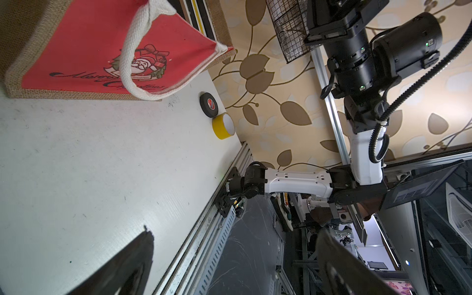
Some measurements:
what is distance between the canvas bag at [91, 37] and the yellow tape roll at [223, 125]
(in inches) 17.0 inches
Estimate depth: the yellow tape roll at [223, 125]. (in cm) 60.2 centimeters
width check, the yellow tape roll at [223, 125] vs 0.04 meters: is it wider yep
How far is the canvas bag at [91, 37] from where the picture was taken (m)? 0.192 meters
